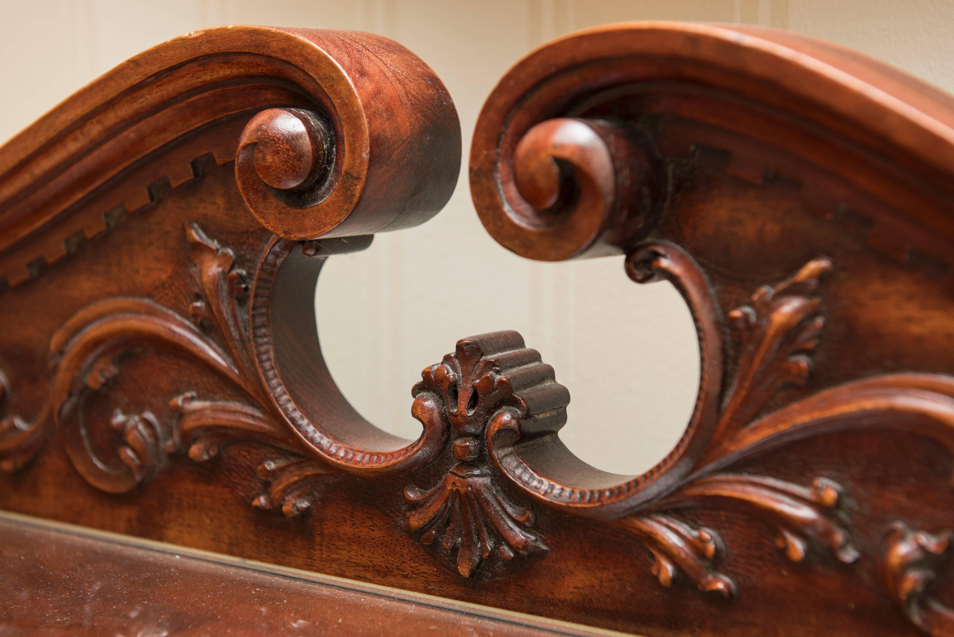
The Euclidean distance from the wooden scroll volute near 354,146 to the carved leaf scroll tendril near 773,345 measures 19 cm.
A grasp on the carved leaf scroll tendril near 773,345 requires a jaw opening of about 3 cm.
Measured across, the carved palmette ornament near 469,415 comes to 6 cm.
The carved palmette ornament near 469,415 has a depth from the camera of 57 cm.
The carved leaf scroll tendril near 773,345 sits 51 cm from the camera.
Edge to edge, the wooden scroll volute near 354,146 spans 8 cm.
